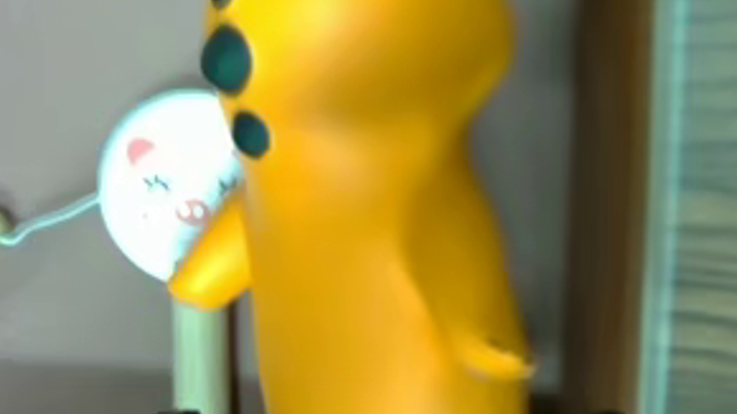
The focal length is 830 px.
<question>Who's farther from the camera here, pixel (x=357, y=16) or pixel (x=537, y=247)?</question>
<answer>Pixel (x=537, y=247).</answer>
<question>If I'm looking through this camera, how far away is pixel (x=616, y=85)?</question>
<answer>155 mm.</answer>
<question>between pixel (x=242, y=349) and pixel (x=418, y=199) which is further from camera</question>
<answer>Pixel (x=242, y=349).</answer>
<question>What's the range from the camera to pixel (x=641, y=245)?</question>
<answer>133 mm.</answer>
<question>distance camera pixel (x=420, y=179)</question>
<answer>159 mm.</answer>
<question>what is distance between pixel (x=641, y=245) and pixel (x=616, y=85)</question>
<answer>37 mm.</answer>
